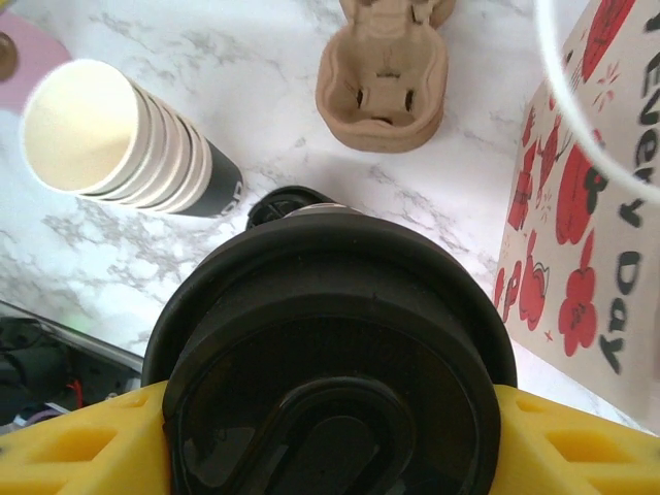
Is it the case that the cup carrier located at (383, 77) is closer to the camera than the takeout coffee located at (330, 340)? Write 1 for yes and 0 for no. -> 0
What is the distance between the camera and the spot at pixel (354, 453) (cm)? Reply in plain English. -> Approximately 7.9 centimeters.
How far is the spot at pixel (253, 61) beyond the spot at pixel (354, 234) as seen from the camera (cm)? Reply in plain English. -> 36.7 centimeters more distance.
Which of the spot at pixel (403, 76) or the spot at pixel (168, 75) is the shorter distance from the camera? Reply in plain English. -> The spot at pixel (403, 76) is the nearer one.
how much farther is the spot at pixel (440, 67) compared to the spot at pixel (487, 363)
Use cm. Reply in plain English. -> Roughly 23.4 centimeters.
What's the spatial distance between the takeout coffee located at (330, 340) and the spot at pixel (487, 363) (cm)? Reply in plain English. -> Around 4.2 centimeters, point to point.
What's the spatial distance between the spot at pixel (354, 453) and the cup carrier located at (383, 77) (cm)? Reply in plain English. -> They're about 36.7 centimeters apart.
